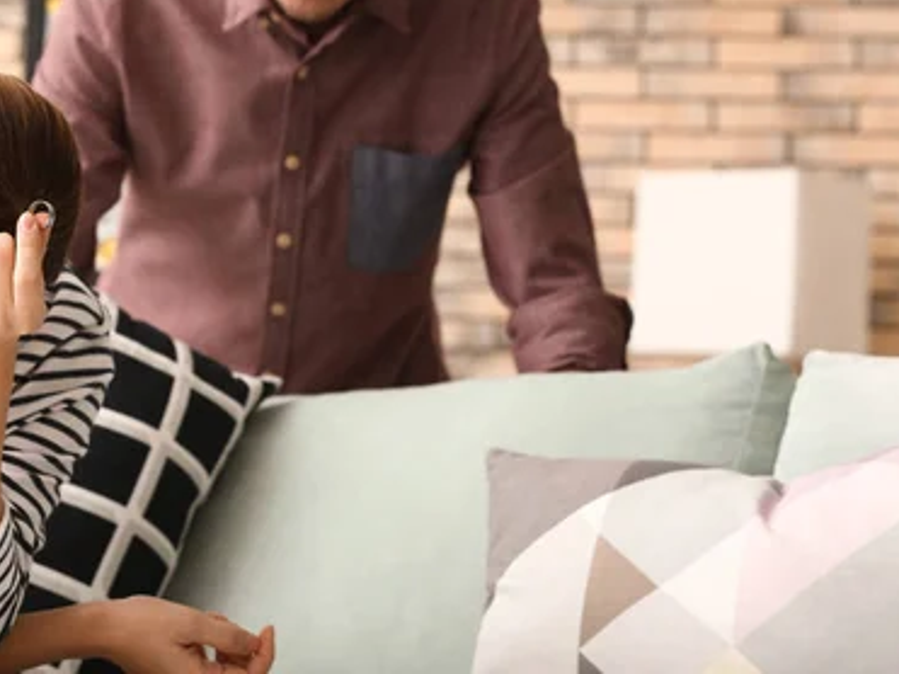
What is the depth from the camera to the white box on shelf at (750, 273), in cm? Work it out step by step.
Edges: (631, 261), (870, 261)
True size across the line of sight ≈ 25.9 cm
Size in the image = 870 − 631 = 239 px
Focal length ≈ 3110 px
Distance from the camera = focal length × true size / size in the image = 3110 × 25.9 / 239 = 337.0 cm
